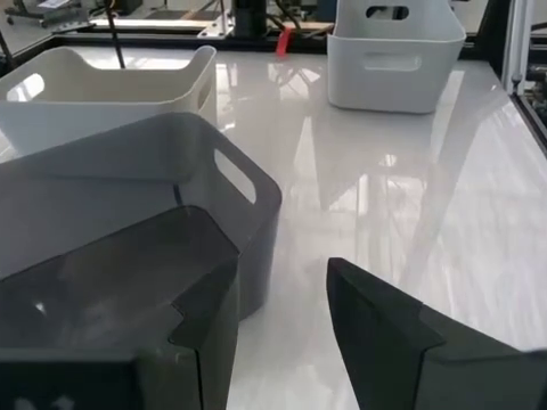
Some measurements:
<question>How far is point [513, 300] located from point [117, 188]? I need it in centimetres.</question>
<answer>29.7</answer>
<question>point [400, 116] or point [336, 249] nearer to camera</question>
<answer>point [336, 249]</answer>
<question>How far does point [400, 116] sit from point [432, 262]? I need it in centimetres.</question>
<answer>21.5</answer>
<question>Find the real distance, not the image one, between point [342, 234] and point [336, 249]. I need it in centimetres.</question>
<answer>1.8</answer>
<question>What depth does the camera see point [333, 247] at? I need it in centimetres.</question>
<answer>28.0</answer>
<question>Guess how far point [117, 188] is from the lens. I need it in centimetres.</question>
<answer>29.7</answer>
